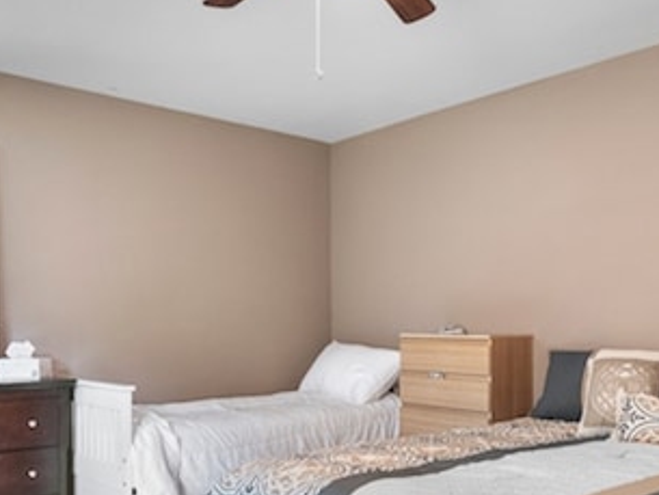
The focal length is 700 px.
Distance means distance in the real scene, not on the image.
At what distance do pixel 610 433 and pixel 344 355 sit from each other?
1.91 metres

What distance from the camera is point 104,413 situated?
3.19m

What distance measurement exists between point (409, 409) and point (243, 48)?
201cm

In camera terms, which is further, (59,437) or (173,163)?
(173,163)

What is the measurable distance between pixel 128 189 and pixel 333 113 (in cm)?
130

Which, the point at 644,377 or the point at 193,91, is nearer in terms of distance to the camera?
the point at 644,377

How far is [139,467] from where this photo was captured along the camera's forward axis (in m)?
2.94

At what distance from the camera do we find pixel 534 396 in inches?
143

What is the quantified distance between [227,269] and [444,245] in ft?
4.51

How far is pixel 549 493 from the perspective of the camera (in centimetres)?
180

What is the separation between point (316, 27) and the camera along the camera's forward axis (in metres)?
3.21

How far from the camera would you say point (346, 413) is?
3661 mm

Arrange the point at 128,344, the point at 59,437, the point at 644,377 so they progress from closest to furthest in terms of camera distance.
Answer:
the point at 644,377 < the point at 59,437 < the point at 128,344

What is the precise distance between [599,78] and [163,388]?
2.94 m

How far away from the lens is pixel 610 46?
10.8 feet

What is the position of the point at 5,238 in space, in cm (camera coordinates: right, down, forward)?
(-163, -2, 374)

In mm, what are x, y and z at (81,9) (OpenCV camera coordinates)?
(-994, -946, 3075)

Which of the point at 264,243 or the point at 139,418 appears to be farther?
the point at 264,243

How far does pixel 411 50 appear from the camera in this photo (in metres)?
3.44

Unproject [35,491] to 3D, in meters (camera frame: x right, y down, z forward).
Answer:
(-1.33, 1.12, 3.23)

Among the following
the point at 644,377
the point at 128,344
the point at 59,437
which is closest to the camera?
the point at 644,377

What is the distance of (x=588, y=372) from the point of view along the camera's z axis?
3.00 meters

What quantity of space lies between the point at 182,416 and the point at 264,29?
183 cm
